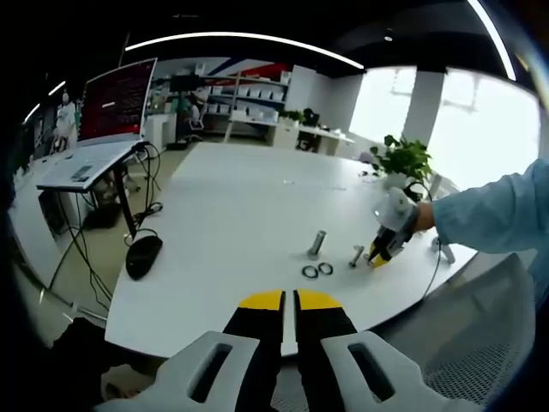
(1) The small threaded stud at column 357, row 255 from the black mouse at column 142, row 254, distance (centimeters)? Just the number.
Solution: 44.6
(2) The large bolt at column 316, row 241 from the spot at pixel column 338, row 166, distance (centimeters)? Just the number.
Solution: 88.1
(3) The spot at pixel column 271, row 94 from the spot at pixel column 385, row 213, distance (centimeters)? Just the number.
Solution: 568.0
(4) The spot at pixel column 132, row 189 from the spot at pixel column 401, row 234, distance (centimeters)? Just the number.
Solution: 276.1
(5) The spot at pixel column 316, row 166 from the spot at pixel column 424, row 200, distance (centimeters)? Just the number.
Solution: 81.8
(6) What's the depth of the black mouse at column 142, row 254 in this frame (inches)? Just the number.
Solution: 10.2
